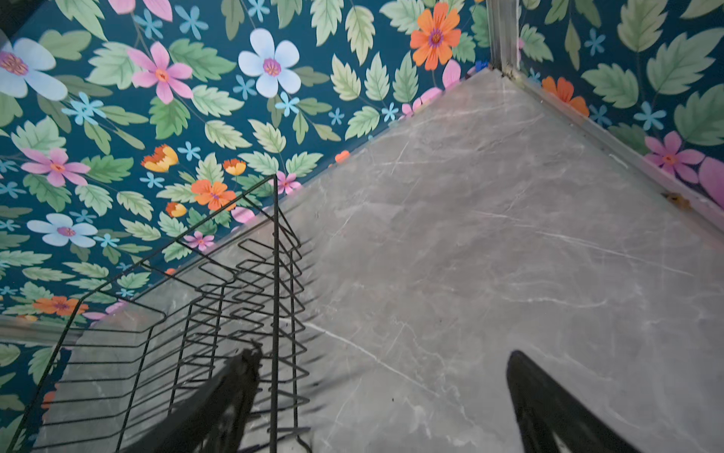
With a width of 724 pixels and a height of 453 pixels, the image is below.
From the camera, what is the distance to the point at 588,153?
296mm

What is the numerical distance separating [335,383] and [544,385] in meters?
0.28

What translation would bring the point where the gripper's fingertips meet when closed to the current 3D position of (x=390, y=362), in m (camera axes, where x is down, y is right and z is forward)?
(0.101, 0.014, 0.190)

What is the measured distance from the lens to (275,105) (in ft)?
1.40

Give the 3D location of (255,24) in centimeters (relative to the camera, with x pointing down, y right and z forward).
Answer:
(-25.1, -17.2, 34.9)

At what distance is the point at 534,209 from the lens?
0.966 feet

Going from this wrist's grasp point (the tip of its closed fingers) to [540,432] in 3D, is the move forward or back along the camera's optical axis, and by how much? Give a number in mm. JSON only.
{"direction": "back", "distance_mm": 21}

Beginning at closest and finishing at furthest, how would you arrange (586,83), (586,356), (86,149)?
1. (586,356)
2. (586,83)
3. (86,149)

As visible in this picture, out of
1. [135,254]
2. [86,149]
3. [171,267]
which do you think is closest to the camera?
[86,149]

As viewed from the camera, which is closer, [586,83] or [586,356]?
[586,356]

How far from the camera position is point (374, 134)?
1.678 feet

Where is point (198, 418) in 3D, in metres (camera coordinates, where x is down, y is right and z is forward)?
(0.053, -0.051, 0.072)

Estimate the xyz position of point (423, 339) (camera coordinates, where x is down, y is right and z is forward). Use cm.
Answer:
(12.5, 4.9, 28.1)

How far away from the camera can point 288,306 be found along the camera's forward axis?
0.39m

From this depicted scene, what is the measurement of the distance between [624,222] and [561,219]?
51 mm

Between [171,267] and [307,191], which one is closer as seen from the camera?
[307,191]

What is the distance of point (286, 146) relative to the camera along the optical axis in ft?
1.58

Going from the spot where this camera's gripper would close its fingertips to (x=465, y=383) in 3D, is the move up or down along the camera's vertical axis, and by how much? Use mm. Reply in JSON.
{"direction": "down", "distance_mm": 99}

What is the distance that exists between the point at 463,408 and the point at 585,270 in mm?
170

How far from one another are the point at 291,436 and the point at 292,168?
40.6 cm

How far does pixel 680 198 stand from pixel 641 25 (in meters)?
0.17

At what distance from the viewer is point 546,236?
0.28 m

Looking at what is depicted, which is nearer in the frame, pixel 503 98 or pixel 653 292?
pixel 653 292

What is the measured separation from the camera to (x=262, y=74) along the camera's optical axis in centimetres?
39.2

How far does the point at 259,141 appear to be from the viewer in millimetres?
460

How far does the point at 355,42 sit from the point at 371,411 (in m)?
0.47

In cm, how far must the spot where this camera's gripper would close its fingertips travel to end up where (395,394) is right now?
21.4
